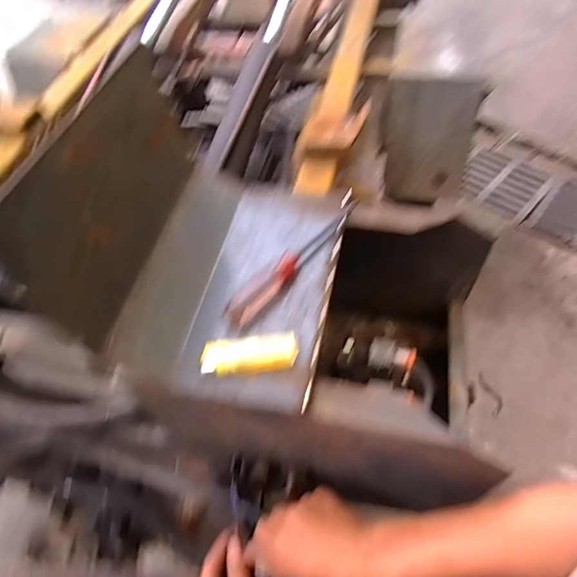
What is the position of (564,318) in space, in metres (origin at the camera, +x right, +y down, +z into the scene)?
(1.105, 0.120, 1.712)

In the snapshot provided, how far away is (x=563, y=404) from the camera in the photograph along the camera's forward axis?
147.9 centimetres

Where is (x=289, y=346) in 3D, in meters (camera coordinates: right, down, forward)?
(0.001, 0.049, 0.361)

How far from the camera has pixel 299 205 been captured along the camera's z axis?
0.484 m

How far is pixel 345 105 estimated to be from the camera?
42.59 inches

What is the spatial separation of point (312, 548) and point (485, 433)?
49.95 inches

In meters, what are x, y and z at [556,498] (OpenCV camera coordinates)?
(0.197, 0.155, 0.315)

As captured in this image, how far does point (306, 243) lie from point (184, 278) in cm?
12.9

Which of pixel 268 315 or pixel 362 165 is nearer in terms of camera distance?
pixel 268 315

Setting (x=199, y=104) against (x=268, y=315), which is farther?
(x=199, y=104)

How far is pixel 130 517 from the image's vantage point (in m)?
0.909

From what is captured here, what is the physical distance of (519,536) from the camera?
32.5 centimetres

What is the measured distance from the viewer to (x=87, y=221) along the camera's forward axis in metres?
0.332

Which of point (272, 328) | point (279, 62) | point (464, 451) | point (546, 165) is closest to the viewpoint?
point (464, 451)

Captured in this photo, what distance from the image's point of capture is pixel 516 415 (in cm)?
146.7

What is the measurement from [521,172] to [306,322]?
2.313 metres

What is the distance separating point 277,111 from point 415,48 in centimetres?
48.7

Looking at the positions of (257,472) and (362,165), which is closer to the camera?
(257,472)

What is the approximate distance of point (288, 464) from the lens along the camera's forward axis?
0.511m

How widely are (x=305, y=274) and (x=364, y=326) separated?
0.312 metres

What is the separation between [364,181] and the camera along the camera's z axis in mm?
1353

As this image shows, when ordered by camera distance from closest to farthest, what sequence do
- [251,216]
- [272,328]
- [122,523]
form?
[272,328] < [251,216] < [122,523]

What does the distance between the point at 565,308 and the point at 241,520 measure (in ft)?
5.673
